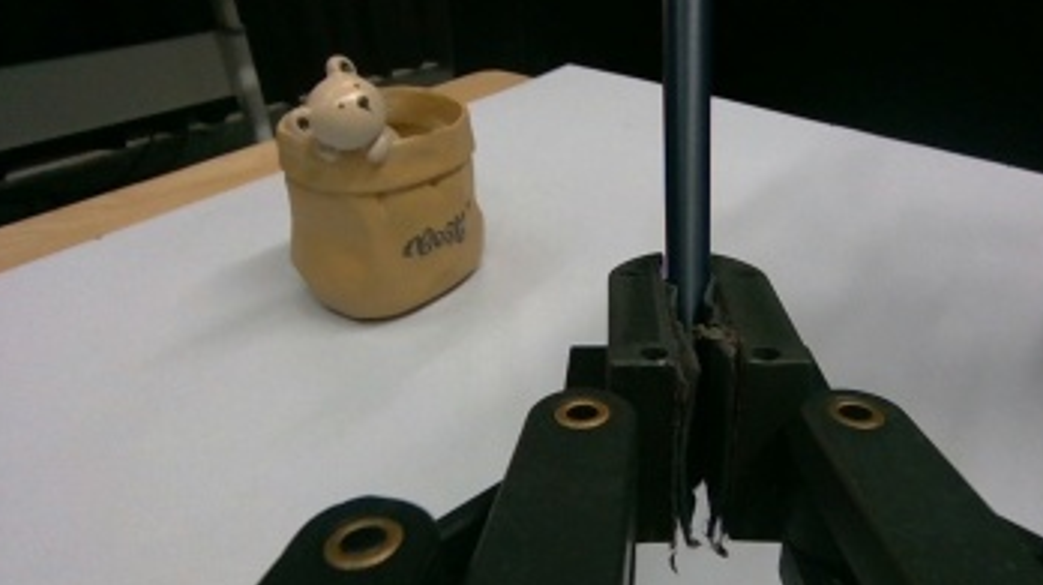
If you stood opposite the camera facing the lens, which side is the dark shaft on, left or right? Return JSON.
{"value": "left"}

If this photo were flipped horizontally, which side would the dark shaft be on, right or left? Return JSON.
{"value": "left"}

